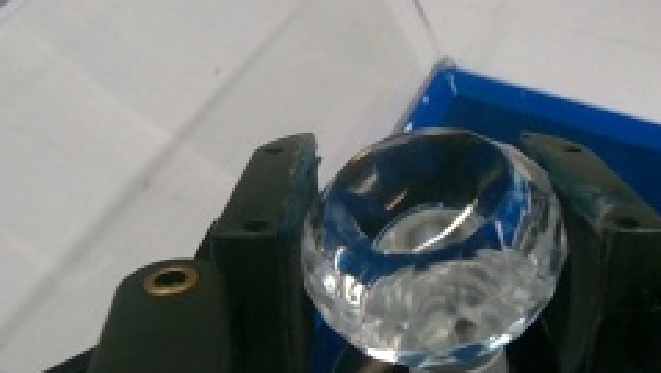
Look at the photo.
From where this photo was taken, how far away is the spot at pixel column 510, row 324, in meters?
0.084 m
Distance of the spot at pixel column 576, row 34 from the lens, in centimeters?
20.9 cm
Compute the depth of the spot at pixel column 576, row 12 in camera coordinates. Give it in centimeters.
21.7 cm
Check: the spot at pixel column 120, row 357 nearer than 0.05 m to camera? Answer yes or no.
no
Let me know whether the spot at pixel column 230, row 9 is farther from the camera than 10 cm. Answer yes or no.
yes
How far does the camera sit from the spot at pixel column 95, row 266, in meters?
0.177 m
